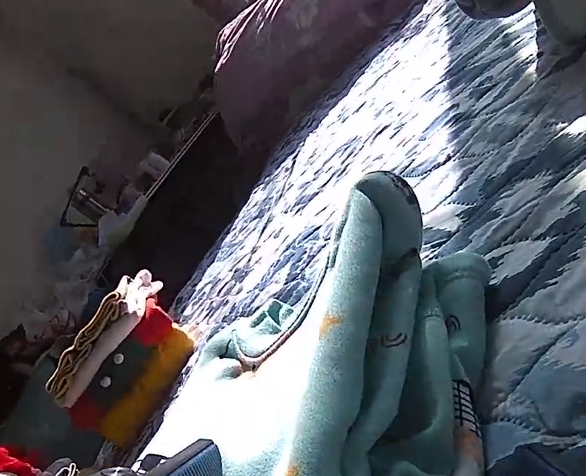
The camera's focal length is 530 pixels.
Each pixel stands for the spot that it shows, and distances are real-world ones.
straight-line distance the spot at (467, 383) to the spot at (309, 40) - 1.17 m
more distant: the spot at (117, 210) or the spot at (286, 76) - the spot at (117, 210)
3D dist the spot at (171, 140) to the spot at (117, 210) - 0.36 m
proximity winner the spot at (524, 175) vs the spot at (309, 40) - the spot at (524, 175)
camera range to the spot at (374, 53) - 1.02 m
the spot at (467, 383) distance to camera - 0.17 m
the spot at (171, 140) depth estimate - 2.04 m
